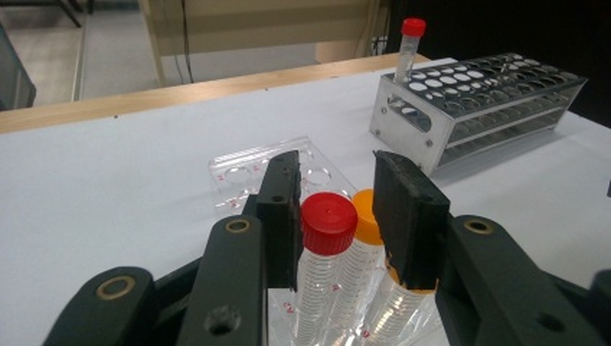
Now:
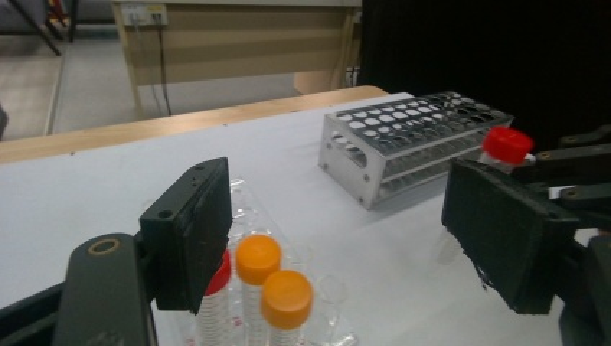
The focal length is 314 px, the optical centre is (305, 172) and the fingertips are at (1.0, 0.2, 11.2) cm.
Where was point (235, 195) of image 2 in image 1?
[302, 156]
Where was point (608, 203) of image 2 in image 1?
out of view
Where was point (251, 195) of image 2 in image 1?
[319, 155]
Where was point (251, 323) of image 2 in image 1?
[347, 288]
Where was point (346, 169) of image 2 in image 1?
[404, 134]
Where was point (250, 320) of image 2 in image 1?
[345, 285]
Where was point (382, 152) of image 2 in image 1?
[451, 114]
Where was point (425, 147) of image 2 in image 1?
[495, 110]
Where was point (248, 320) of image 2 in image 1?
[344, 285]
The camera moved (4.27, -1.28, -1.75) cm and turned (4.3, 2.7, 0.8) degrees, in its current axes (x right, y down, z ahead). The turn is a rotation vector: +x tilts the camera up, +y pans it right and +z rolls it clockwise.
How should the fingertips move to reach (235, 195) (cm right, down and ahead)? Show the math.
Match in image 1: (302, 156)
Lens distortion: small
Without the rotation = (302, 156) rotated by (-4.3, -2.7, -0.8) degrees = (287, 180)
Disparity in x = 287 - 235 = 52 px
Pixels from centre = 287 - 305 = -18 px
Depth = (focal length · move right - pixels from centre · move ahead) / disparity = (314 · 4.27 - (-18) · (-1.75)) / 52 = (1340.78 - 31.5) / 52 = 1309.28 / 52 = 25.2 cm
Right of the camera = (x - centre x) · depth / focal length = (235 - 305) · 25.2 / 314 = -5.6 cm
Down from the camera = (y - centre y) · depth / focal length = (195 - 172) · 25.2 / 314 = 1.8 cm
Offset = (right, down, depth) - fingertips = (-5.6, 1.8, 25.2) - (1.0, 0.2, 11.2) = (-6.6, 1.6, 14.0) cm
Is that point where the fingertips would close? no
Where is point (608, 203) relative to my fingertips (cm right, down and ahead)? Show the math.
Match in image 1: out of view, so can't triangulate
Estimated depth ≈ 14.4 cm
Right of the camera ≈ 14.1 cm
Down from the camera ≈ 1.4 cm
Offset = (right, down, depth) - fingertips = (14.1, 1.4, 14.4) - (1.0, 0.2, 11.2) = (13.1, 1.2, 3.2) cm
Is that point where the fingertips would close? no
